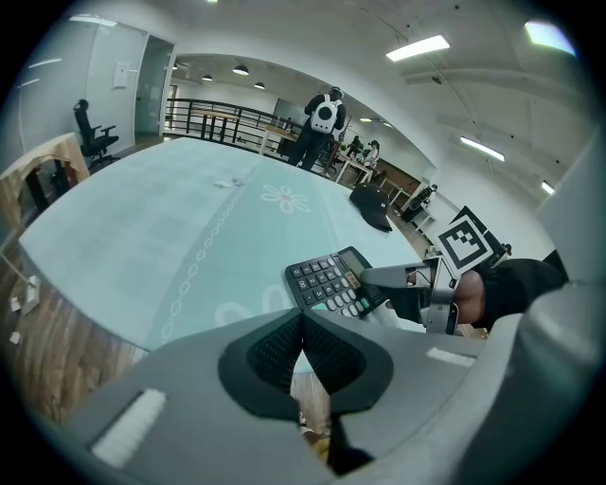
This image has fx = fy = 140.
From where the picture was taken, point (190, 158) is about 380 millimetres away.
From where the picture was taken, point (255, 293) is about 181 millimetres away.
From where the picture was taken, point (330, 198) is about 555 millimetres away.
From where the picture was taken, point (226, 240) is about 223 millimetres away.
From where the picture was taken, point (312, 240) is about 315 millimetres away.
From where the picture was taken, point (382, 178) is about 5806 millimetres away.
